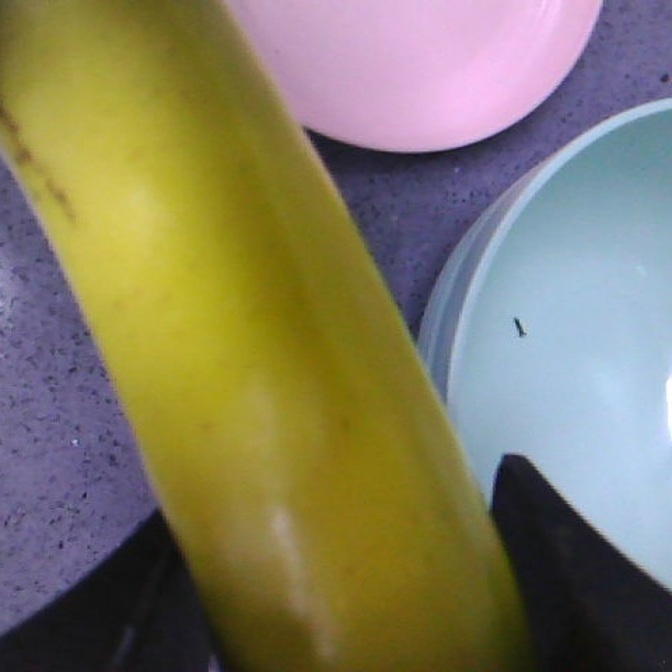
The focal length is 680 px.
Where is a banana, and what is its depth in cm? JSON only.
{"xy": [315, 486], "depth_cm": 8.0}
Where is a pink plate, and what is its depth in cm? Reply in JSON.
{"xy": [395, 76], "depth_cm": 28.4}
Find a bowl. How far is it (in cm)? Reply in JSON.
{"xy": [604, 335], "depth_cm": 31.8}
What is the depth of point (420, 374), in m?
0.094
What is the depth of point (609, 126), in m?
0.212
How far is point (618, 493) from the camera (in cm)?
30.9
